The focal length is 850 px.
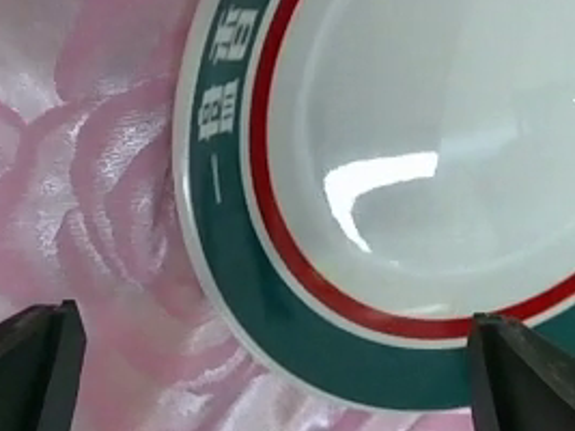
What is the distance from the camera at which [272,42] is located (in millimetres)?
206

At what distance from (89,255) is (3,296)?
0.92 inches

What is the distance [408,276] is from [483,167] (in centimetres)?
4.0

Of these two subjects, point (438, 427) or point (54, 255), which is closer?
point (54, 255)

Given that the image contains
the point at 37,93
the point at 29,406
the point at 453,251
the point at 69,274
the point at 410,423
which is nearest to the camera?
the point at 29,406

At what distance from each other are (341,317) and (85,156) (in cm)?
9.2

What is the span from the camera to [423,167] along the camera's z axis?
0.24 meters

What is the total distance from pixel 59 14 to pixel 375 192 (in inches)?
3.88

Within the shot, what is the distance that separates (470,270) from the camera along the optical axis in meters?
0.27

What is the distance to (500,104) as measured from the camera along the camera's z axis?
24.2cm

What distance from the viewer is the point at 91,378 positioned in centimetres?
21.7

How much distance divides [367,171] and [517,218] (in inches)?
2.37

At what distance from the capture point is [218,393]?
0.23 metres

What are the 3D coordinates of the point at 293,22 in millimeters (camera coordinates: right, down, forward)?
(2, -47, 208)

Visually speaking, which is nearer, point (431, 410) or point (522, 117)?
point (522, 117)

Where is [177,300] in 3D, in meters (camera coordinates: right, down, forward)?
(-0.029, 0.022, 0.222)

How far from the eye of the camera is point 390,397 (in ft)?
0.86

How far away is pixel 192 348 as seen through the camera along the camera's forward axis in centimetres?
22.4

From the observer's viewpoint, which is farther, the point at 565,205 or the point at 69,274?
the point at 565,205

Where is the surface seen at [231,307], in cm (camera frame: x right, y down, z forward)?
(-1.5, 2.4, 22.5)

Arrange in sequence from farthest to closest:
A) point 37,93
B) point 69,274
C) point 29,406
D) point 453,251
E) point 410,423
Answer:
point 410,423 > point 453,251 > point 69,274 > point 37,93 > point 29,406

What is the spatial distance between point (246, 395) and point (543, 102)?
120 millimetres

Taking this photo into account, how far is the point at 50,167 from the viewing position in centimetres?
20.1
